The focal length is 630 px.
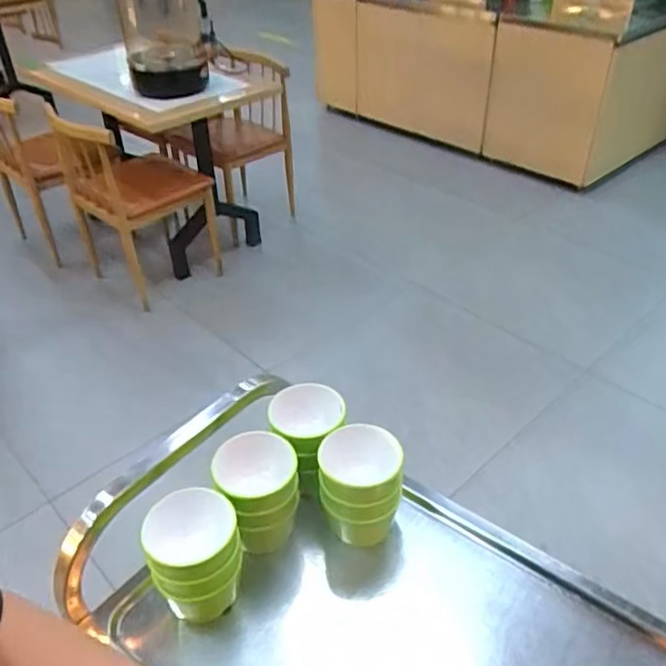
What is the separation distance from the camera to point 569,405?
82.36 inches

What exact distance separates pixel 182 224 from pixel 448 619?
236.1cm

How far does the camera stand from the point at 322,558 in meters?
0.881

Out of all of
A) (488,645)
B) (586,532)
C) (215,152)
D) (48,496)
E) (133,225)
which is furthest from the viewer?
(215,152)

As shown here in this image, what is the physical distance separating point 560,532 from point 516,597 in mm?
1024

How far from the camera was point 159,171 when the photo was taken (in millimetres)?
2482

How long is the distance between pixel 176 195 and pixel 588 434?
5.876 feet

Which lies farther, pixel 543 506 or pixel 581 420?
pixel 581 420

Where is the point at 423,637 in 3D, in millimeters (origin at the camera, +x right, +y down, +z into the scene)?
(112, 376, 782)

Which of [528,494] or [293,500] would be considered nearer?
[293,500]

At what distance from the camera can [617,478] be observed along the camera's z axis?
1892 millimetres

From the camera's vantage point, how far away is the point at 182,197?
256.8 cm

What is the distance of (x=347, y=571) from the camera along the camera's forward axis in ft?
2.826

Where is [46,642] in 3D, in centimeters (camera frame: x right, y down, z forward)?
(-16.7, 18.0, 37.0)

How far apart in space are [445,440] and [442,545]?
1.201m

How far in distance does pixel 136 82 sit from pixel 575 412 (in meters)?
2.146

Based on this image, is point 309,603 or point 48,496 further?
point 48,496

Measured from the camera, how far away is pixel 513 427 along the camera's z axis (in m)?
2.050

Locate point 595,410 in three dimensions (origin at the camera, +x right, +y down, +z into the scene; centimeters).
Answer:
(85.3, 25.3, 206.1)

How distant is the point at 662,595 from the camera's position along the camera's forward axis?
1.594 metres

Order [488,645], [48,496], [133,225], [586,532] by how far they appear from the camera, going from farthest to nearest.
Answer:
[133,225] > [48,496] > [586,532] > [488,645]

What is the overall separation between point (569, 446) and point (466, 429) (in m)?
0.319

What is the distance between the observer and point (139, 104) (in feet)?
8.326
